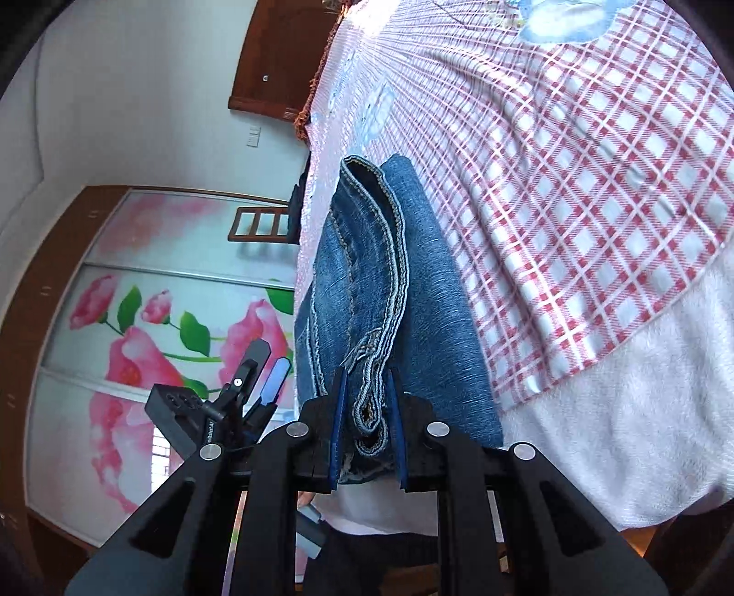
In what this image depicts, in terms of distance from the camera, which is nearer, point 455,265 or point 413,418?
point 413,418

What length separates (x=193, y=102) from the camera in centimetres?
129.8

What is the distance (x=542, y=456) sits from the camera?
6.1 centimetres

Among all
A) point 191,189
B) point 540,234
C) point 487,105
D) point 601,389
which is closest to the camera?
point 601,389

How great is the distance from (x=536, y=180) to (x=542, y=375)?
0.254ft

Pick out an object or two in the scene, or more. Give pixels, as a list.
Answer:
- waistband (374,367)

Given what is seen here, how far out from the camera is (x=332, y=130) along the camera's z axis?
683 millimetres

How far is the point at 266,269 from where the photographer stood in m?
1.739

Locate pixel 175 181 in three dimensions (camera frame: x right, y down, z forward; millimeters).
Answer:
(-1580, -1029, 1774)

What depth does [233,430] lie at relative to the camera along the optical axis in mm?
189

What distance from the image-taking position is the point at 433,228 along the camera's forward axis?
0.146 meters

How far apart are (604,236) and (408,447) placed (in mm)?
92

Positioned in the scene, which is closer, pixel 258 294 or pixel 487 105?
pixel 487 105

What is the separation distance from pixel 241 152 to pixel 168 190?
744mm

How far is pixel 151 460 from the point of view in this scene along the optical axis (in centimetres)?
90.2

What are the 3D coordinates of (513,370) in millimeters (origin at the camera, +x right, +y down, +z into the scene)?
(59, 26, 102)

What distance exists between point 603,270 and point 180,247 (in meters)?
2.041

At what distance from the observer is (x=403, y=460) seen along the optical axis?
0.229ft
